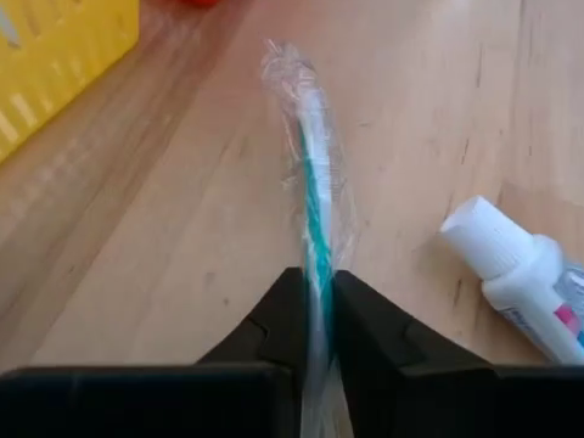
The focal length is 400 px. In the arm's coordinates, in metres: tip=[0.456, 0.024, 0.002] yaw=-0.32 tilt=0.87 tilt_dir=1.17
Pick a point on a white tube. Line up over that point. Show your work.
White tube: pixel (535, 285)
Spot straight below the gripper: (316, 296)
Offset right in the image: about 0.051 m
Offset up in the image: about -0.004 m
Image right, in the arm's axes = (cos(yaw), sin(yaw)) = (cos(-0.32), sin(-0.32)) = (0.949, -0.315)
Image up, in the arm's axes = (-sin(yaw), cos(yaw)) = (0.315, 0.949)
Move = offset right * image right + offset up * image up = 0.051 * (0.949, -0.315) + (-0.004) * (0.315, 0.949) = (0.047, -0.020) m
Target = tip + move = (0.456, 0.024) + (0.047, -0.020) = (0.503, 0.004) m
Distance to move = sqrt(0.047^2 + (-0.020)^2) = 0.051 m
Already lined up (within 0.02 m)? 0.051 >= 0.02, so no
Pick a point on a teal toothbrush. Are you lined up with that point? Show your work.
Teal toothbrush: pixel (310, 183)
Spot straight below the gripper: (316, 296)
Offset right in the image: about -0.002 m
Offset up in the image: about 0.031 m
Image right, in the arm's axes = (cos(yaw), sin(yaw)) = (cos(-0.32), sin(-0.32)) = (0.949, -0.315)
Image up, in the arm's axes = (-sin(yaw), cos(yaw)) = (0.315, 0.949)
Move = offset right * image right + offset up * image up = -0.002 * (0.949, -0.315) + 0.031 * (0.315, 0.949) = (0.008, 0.030) m
Target = tip + move = (0.456, 0.024) + (0.008, 0.030) = (0.464, 0.054) m
Distance to move = sqrt(0.008^2 + 0.030^2) = 0.031 m
Lined up (within 0.02 m)? 0.031 >= 0.02, so no
